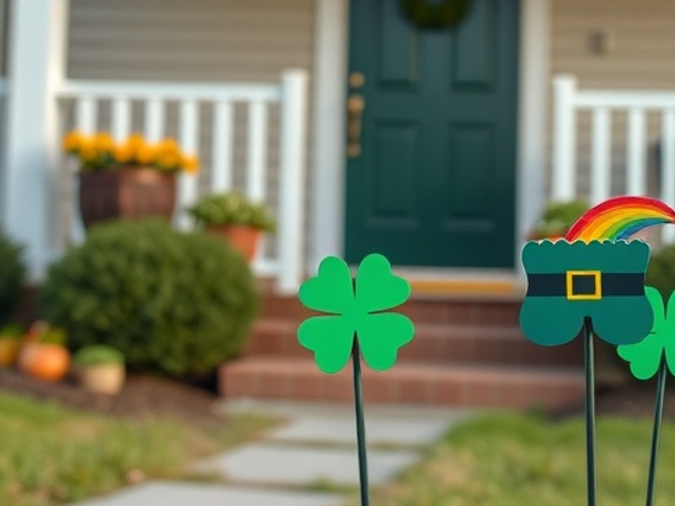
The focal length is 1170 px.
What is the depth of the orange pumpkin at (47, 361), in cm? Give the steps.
Opposite edges: (17, 361), (70, 361)
Real size ≈ 24.7 cm
Size in the image = 70 - 17 = 53 px
Depth = focal length · real size / size in the image = 1170 · 24.7 / 53 = 545.3 cm
